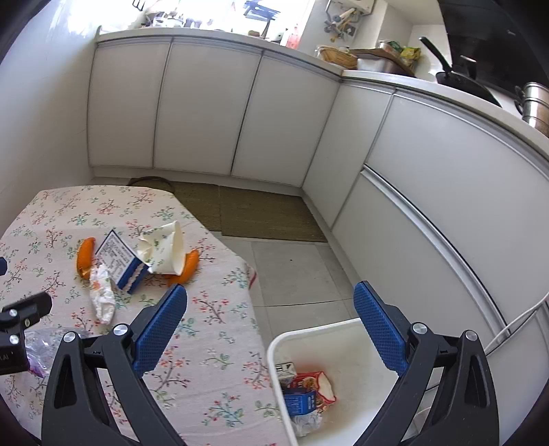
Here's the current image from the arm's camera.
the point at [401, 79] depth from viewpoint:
0.464 meters
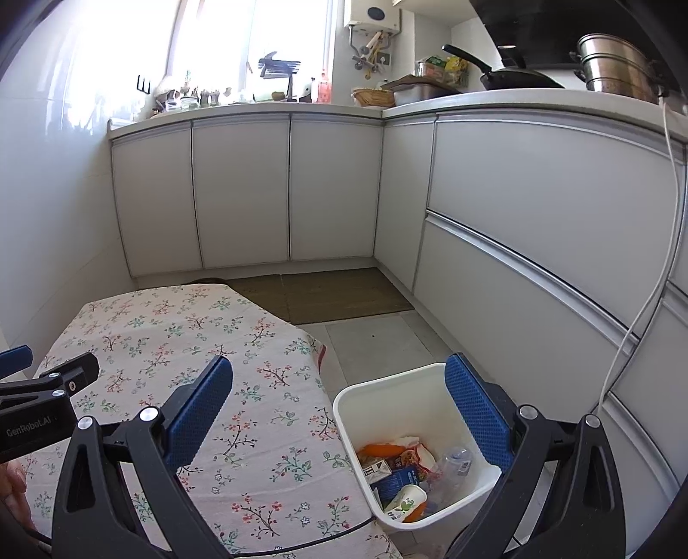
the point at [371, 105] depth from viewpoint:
1.007 meters
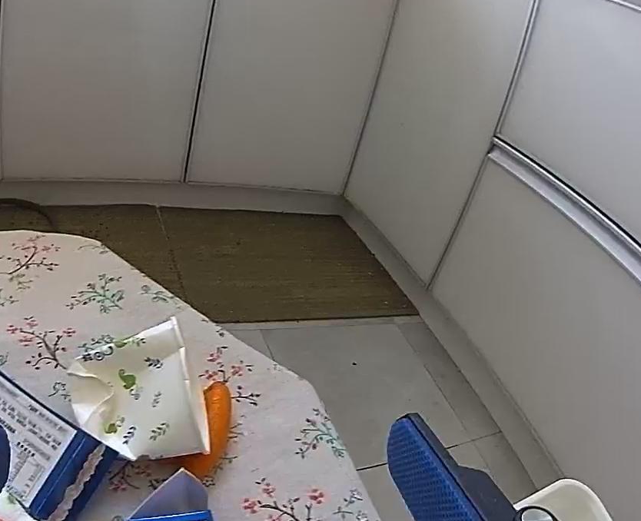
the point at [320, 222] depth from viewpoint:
1.197 meters
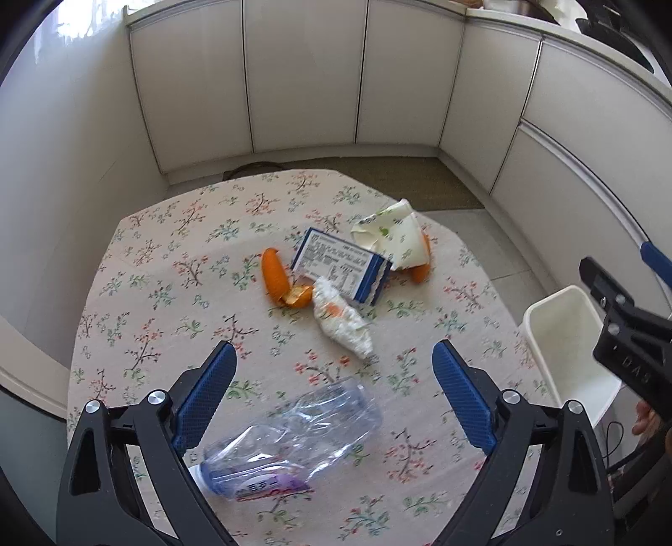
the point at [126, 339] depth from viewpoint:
0.238 meters
